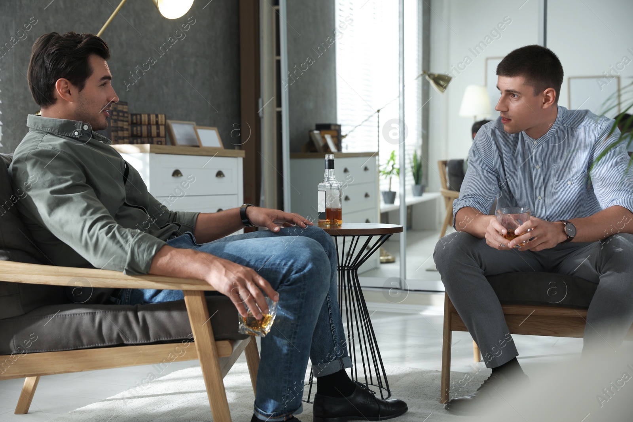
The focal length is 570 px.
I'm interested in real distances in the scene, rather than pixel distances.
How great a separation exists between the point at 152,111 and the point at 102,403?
1.94 metres

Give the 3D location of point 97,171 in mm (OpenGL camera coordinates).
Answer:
(-604, 109, -1562)

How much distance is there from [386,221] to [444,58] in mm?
1128

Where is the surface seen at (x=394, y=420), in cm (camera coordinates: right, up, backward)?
(24, -66, -177)

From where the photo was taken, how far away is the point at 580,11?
3.32 meters

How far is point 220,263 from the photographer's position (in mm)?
1243

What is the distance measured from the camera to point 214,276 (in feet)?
4.02

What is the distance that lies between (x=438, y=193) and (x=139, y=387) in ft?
7.49

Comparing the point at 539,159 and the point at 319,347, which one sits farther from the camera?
the point at 539,159

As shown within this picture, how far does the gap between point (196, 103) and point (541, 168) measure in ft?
8.16

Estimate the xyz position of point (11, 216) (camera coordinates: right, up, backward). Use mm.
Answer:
(-778, -13, -1447)

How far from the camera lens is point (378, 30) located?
3828 mm

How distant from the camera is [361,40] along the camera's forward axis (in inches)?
154

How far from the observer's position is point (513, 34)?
3438 mm

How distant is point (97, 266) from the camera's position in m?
1.28

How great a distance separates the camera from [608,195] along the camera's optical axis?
1879mm

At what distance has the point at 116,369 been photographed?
8.00ft

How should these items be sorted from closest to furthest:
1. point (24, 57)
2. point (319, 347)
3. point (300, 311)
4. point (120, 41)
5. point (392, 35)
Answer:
point (300, 311)
point (319, 347)
point (24, 57)
point (120, 41)
point (392, 35)

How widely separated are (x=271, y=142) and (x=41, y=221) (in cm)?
278

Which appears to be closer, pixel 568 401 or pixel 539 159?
pixel 568 401

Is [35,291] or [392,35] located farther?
[392,35]

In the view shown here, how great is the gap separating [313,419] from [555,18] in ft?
9.22

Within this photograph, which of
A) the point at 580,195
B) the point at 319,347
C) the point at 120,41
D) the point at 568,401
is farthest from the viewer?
the point at 120,41
